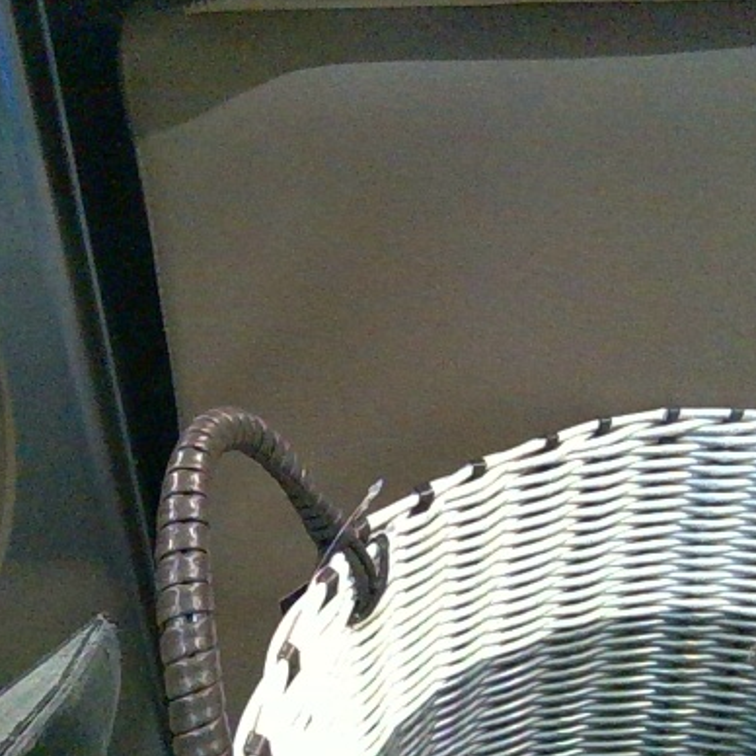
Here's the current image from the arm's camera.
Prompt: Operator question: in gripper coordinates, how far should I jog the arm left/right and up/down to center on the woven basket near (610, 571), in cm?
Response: right: 11.9 and down: 17.4

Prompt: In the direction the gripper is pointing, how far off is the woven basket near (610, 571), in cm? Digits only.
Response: 23.6

